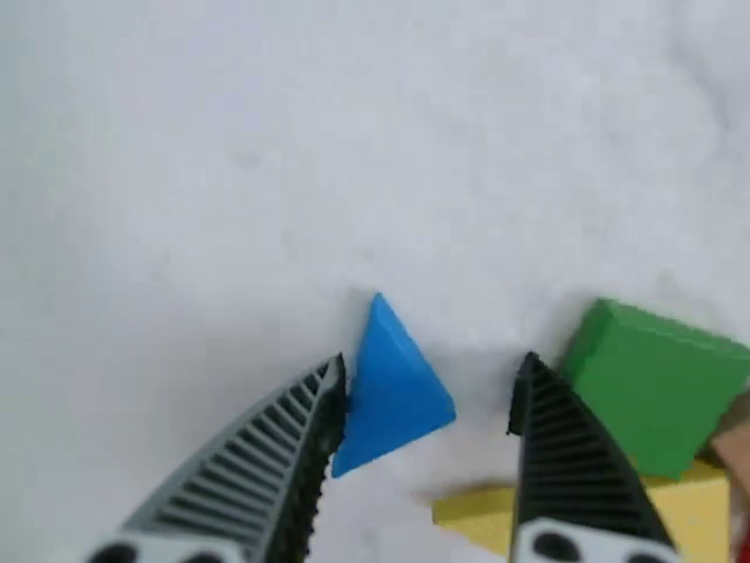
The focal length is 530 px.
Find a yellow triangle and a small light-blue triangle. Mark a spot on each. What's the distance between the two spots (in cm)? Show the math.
Yellow triangle: pixel (691, 516), depth ≈ 11.8 cm
Small light-blue triangle: pixel (393, 393), depth ≈ 11.3 cm
Gap in the image plane ≈ 7.3 cm
Depth gap = 11.8 − 11.3 = 0.5 cm
Total distance = √(gap in the image plane² + depth gap²) = √(7.3² + 0.5²) = 7.3 cm
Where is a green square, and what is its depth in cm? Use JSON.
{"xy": [656, 388], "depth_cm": 10.8}
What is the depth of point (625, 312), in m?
0.108
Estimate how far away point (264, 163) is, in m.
0.106
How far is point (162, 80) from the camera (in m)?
0.101
